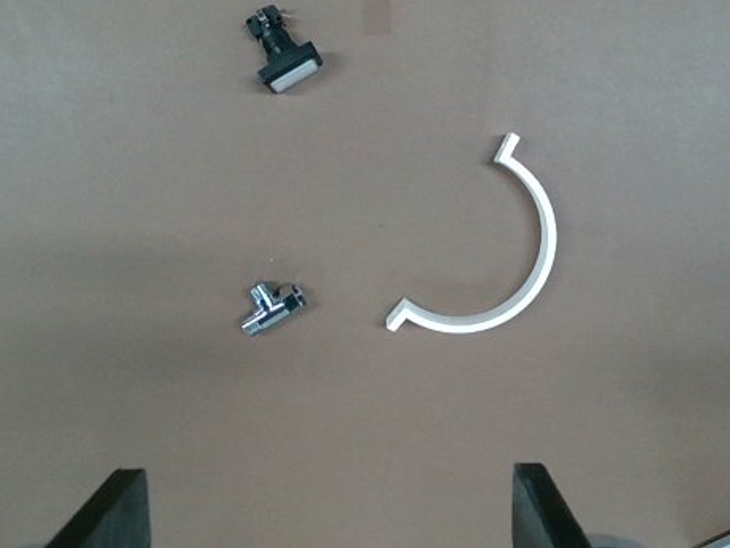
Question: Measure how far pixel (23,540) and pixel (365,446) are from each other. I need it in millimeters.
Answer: I'd say 339 millimeters.

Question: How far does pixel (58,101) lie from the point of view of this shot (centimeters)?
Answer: Somewhere near 52.0 centimeters.

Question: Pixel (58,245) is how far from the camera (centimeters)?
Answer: Around 54.4 centimeters.

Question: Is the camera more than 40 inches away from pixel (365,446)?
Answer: No

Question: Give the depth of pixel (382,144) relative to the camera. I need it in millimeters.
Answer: Approximately 522 millimeters.

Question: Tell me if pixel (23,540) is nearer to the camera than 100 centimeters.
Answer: Yes

